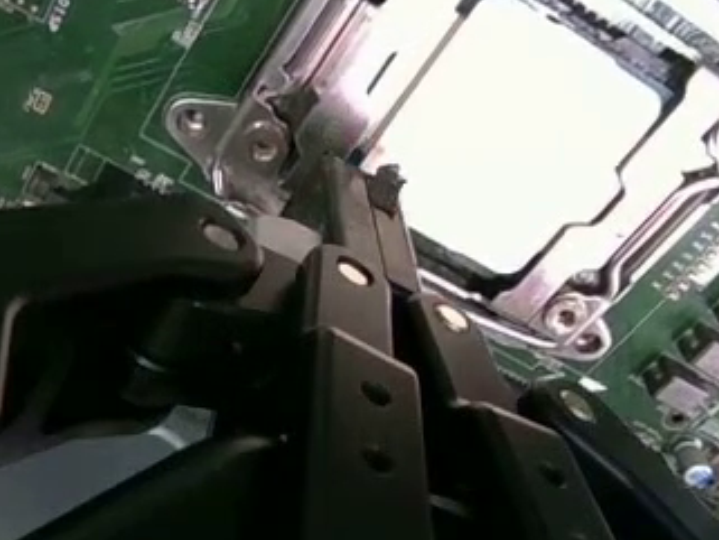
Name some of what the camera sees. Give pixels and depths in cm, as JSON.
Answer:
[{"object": "chip", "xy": [525, 124], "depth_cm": 15.4}]

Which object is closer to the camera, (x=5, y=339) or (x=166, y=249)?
(x=5, y=339)

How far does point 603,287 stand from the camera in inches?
7.01

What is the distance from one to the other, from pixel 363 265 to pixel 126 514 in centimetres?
5.8

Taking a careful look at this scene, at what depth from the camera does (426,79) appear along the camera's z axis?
0.150m

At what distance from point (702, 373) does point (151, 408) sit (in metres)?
0.129

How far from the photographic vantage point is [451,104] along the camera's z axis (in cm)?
15.2

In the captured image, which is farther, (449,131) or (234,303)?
(449,131)

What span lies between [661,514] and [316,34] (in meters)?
0.089

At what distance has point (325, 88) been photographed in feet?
0.494

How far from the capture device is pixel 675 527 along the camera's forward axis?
10.5cm

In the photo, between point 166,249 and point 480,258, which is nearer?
point 166,249

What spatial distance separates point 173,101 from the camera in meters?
0.157

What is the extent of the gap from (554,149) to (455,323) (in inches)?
1.82

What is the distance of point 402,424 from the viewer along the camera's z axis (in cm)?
9.0

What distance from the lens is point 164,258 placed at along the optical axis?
101 millimetres

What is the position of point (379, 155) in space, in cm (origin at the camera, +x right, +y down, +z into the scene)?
(0.3, -2.0, 15.7)

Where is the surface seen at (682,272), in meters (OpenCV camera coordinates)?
(0.064, 0.000, 0.183)
